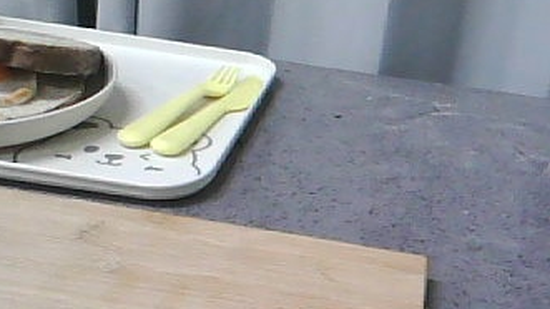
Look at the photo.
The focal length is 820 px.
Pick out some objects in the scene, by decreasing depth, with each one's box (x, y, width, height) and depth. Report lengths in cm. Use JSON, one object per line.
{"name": "yellow fork", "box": [118, 65, 121, 83], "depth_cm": 64.4}
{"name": "yellow knife", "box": [151, 76, 113, 80], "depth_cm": 54.2}

